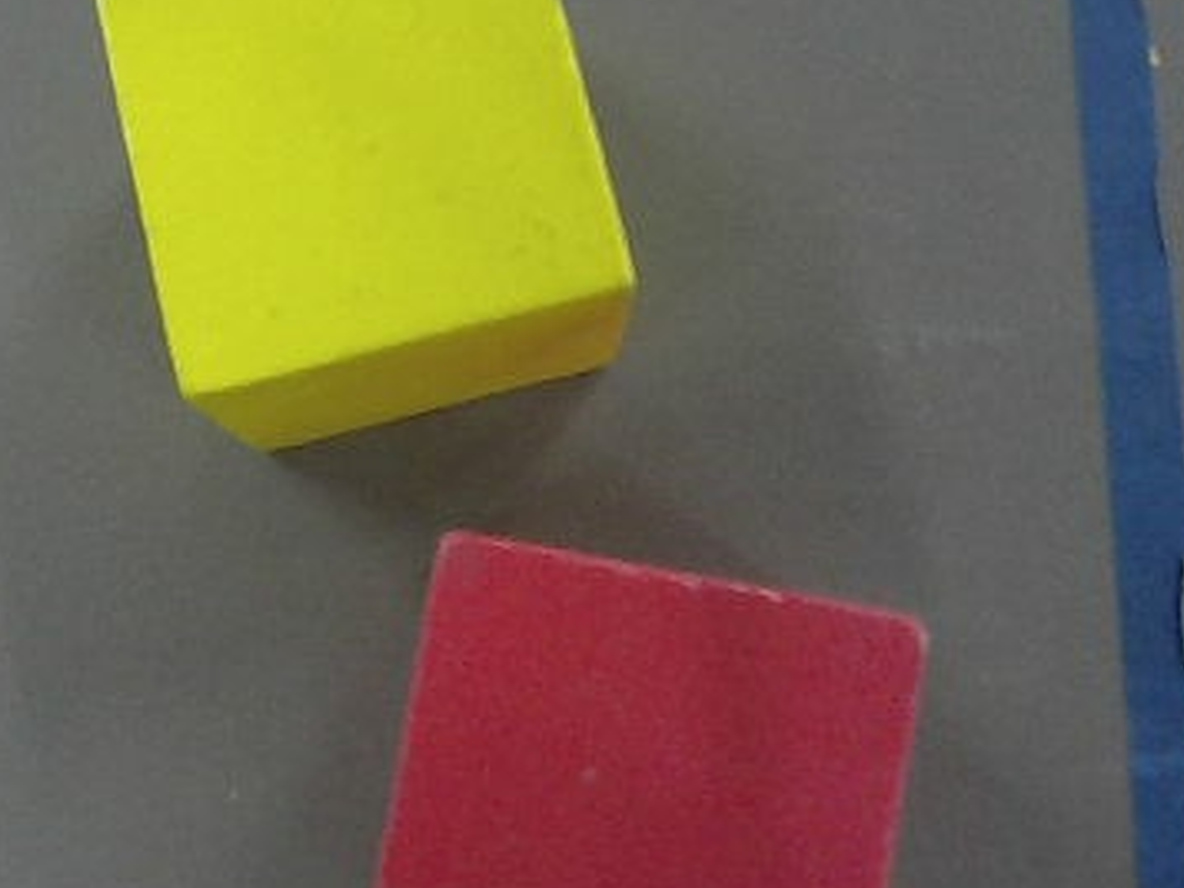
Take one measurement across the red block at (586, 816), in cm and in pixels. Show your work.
Physical size ≈ 5.0 cm
Edges: (398, 782), (885, 872)
Size in the image = √((885 − 398)² + (872 − 782)²) = 495 px
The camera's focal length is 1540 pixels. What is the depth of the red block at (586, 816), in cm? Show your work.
Distance from the camera = focal length × physical size ÷ size in the image = 1540 × 5.0 ÷ 495 = 15.6 cm
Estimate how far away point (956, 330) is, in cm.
20.7
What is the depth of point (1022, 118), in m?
0.209
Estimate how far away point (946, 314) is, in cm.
20.7
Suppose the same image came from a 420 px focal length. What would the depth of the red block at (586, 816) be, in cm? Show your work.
Distance from the camera = focal length × physical size ÷ size in the image = 420 × 5.0 ÷ 495 = 4.2 cm
